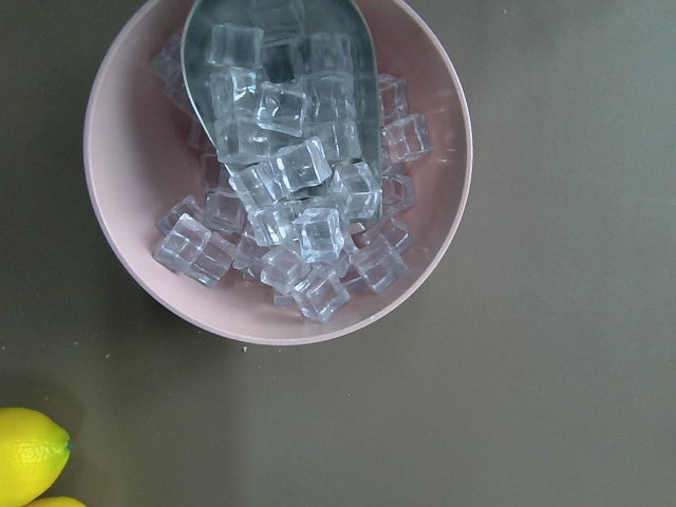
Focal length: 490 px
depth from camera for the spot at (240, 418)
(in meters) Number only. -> 0.363
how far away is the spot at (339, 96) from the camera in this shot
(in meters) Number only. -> 0.260
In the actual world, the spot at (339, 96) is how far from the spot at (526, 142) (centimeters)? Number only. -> 16.7
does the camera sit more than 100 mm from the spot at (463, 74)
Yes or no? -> Yes.
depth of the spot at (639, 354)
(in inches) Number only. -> 14.8
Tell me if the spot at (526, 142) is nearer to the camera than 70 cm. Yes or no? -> Yes.
